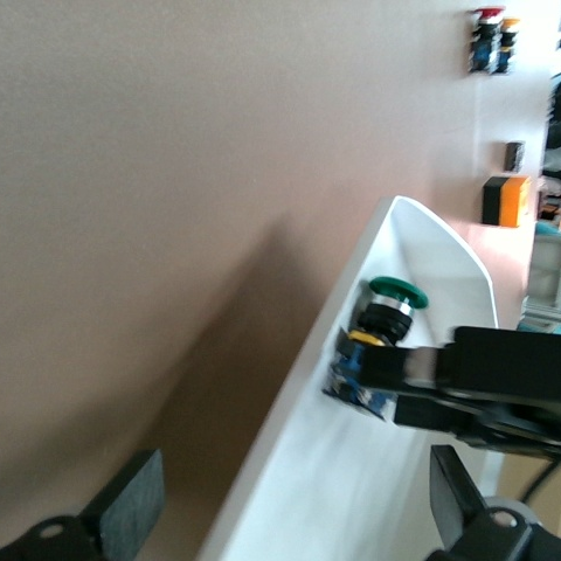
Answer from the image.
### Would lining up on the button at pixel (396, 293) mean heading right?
Yes.

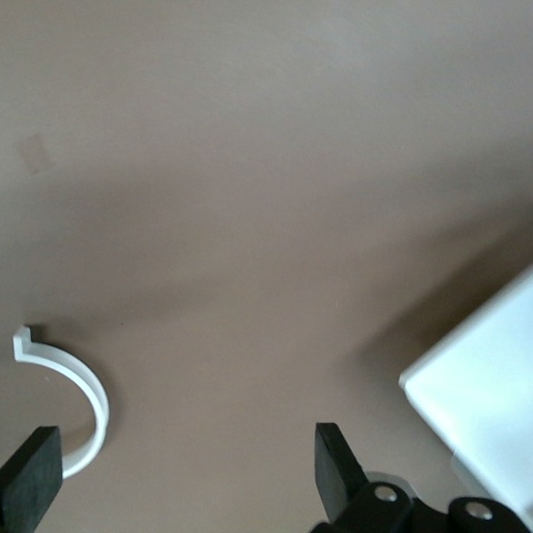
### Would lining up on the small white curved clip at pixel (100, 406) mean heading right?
No.

